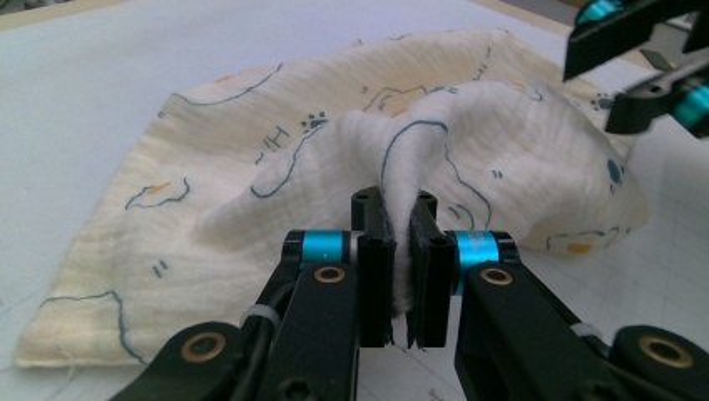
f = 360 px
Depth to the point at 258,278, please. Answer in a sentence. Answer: The camera is separated from the point at 258,278 by 0.124m.
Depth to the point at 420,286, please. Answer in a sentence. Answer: The camera is separated from the point at 420,286 by 0.081m.
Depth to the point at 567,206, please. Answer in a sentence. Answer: The camera is separated from the point at 567,206 by 0.142m.
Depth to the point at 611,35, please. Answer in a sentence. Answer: The camera is separated from the point at 611,35 by 0.153m.
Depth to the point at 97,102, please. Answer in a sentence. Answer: The camera is separated from the point at 97,102 by 0.207m.
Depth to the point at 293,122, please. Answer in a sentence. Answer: The camera is separated from the point at 293,122 by 0.186m.
